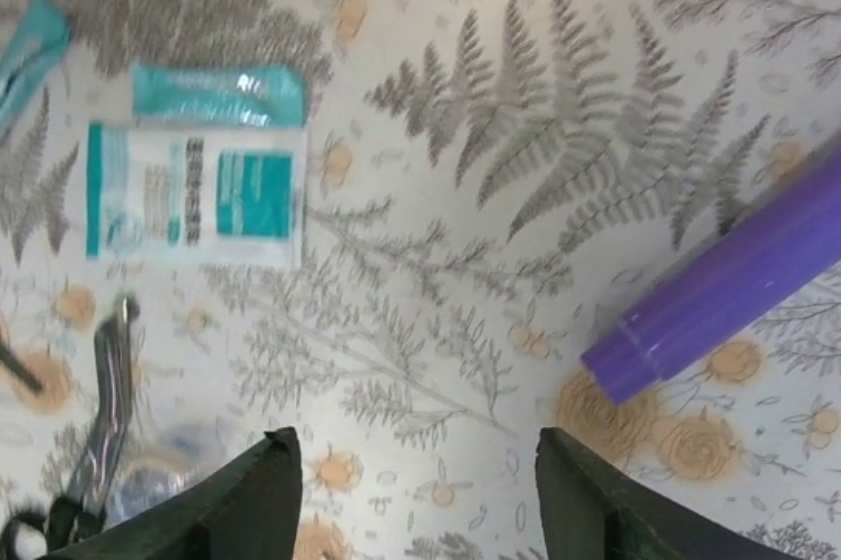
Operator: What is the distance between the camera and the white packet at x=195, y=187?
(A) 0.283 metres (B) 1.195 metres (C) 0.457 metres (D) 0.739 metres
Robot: A
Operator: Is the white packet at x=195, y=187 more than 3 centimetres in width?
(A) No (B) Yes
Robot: B
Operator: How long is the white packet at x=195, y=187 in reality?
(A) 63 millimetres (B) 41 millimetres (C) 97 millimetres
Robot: C
